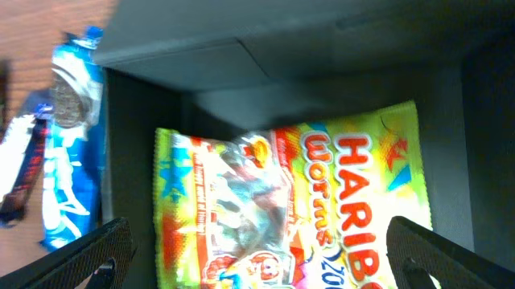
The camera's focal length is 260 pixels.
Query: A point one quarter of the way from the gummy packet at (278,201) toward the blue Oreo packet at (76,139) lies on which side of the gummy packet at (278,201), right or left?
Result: left
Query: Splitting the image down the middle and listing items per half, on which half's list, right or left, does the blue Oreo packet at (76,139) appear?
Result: left
